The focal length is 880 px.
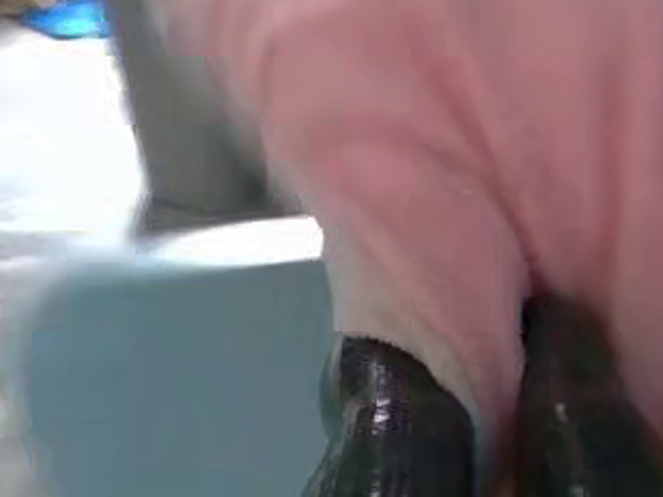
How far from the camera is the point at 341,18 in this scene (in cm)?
10.8

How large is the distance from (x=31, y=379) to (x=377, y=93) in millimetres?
240

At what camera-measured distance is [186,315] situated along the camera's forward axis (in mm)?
298

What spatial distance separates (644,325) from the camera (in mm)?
88

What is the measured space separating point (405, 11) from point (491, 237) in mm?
32

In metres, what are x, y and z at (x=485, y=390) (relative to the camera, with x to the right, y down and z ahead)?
(0.014, 0.013, 0.079)

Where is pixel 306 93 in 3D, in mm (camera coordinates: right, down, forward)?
(-3, -18, 106)

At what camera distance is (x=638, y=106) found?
0.096 m

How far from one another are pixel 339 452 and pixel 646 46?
5.9cm

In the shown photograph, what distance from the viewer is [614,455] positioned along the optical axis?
65 mm

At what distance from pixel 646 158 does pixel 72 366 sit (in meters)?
0.248

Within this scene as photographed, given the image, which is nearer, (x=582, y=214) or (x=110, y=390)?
(x=582, y=214)

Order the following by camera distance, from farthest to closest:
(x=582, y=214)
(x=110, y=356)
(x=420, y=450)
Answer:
(x=110, y=356)
(x=582, y=214)
(x=420, y=450)

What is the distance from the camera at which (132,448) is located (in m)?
0.317

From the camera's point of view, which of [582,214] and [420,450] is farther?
[582,214]

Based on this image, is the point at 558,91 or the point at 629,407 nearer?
the point at 629,407

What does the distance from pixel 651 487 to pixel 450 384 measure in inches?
0.86

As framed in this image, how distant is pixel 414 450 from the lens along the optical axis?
69 millimetres

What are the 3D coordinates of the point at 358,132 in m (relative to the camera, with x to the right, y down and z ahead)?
(0.003, -0.013, 0.099)

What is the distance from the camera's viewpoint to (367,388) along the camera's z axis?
7.9 cm

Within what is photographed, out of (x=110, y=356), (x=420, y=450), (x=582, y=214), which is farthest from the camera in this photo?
(x=110, y=356)

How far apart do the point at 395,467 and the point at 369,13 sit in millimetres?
59

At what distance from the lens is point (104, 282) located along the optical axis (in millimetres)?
293
